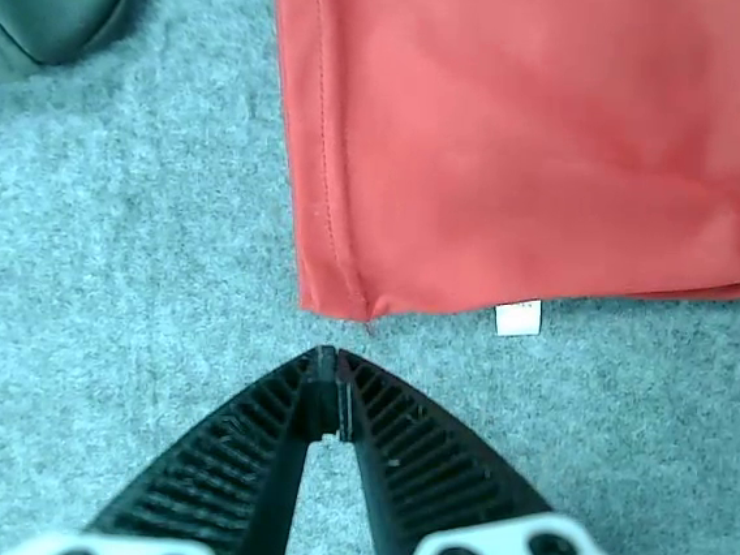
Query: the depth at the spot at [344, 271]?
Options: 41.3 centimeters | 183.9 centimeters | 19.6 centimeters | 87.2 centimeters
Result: 19.6 centimeters
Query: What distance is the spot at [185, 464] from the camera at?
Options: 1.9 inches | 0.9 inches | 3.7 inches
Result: 3.7 inches
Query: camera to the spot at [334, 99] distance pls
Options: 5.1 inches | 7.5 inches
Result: 7.5 inches
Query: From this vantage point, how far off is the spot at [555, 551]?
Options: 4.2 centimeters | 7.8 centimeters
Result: 7.8 centimeters
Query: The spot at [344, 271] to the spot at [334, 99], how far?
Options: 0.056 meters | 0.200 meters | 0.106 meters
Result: 0.056 meters
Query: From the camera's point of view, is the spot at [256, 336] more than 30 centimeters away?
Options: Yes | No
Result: No
